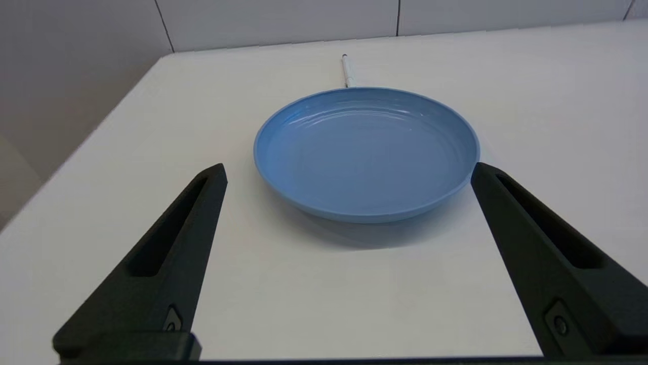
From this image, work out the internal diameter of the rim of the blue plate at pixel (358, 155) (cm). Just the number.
19.2
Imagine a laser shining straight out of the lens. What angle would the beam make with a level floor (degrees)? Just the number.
41
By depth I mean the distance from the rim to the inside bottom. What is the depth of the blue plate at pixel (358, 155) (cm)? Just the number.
2.4
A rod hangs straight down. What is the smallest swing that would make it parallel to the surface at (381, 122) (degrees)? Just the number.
85
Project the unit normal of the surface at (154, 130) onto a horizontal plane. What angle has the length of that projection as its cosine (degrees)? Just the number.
90
